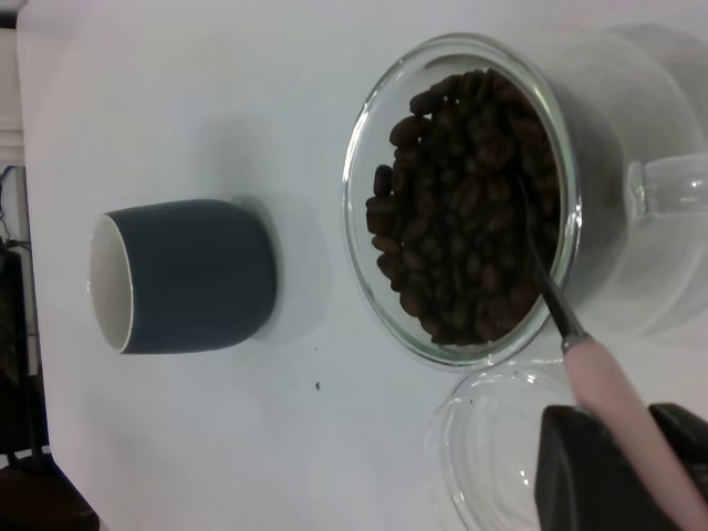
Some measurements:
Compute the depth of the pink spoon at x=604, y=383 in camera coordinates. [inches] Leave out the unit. 4.8
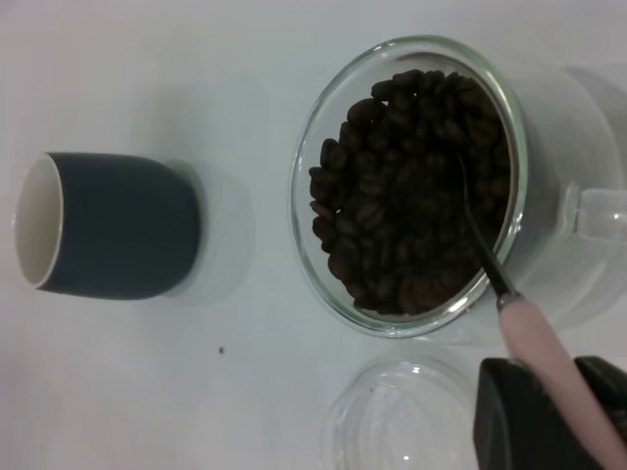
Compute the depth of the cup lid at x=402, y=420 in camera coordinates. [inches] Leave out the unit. 10.6
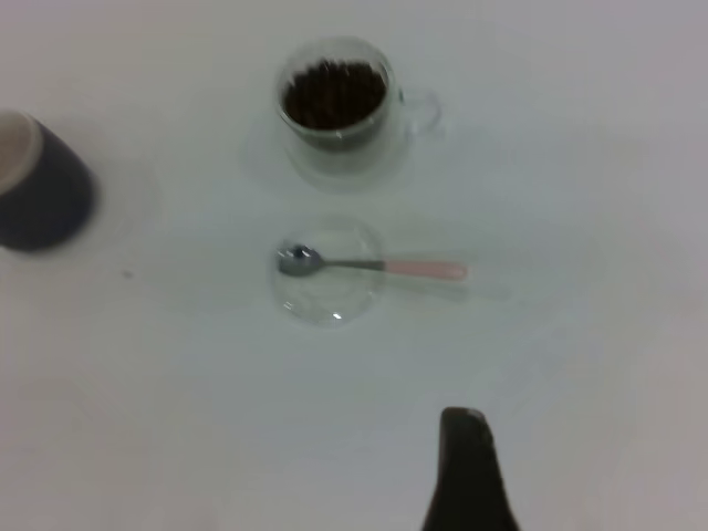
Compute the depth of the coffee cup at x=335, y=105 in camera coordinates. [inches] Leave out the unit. 20.0
